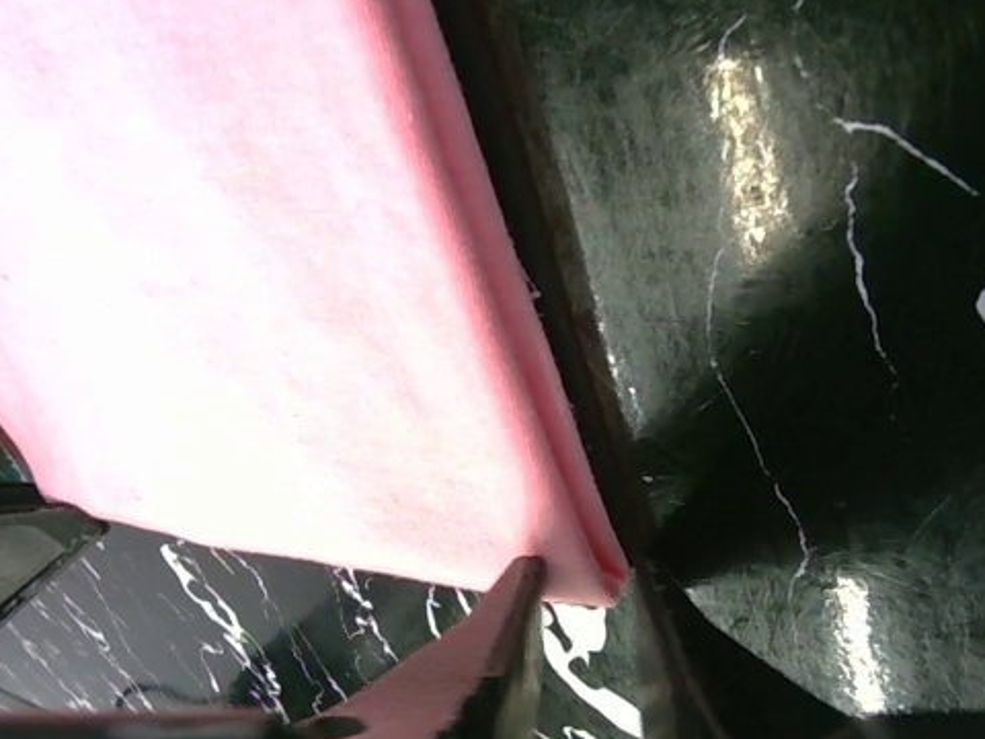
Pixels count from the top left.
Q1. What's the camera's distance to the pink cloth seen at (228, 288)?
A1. 15.3cm

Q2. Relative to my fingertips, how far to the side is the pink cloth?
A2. Left: 6.8cm

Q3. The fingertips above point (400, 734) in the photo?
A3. Yes

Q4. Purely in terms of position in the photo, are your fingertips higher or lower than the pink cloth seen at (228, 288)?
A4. Lower

